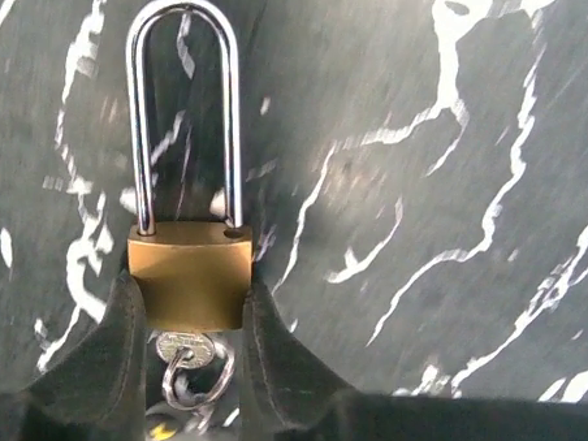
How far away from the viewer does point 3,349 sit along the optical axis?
0.158m

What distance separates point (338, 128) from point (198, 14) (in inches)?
1.58

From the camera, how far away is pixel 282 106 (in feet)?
0.419

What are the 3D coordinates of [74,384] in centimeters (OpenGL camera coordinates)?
(-3.1, -2.3, -7.7)

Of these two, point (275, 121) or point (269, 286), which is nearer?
point (275, 121)

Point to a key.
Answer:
(186,346)

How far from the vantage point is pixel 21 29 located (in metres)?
0.113

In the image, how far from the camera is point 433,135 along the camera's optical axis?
13.5 centimetres

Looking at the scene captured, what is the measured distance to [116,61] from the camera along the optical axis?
11.8cm

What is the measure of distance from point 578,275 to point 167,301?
0.354 feet

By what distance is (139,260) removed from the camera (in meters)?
0.130

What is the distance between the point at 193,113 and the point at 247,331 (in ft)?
0.167

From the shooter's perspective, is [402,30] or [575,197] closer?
[402,30]

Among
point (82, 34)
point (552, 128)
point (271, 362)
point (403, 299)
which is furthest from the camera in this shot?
point (403, 299)

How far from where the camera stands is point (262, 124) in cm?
12.9

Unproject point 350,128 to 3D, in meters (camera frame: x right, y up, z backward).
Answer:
(0.012, 0.021, -0.132)

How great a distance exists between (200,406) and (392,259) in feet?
0.249

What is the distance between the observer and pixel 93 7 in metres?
0.112

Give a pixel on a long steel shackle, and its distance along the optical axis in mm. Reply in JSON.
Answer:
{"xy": [184, 98], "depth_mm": 124}

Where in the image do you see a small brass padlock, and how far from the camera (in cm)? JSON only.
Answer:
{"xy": [189, 269], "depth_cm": 13.2}
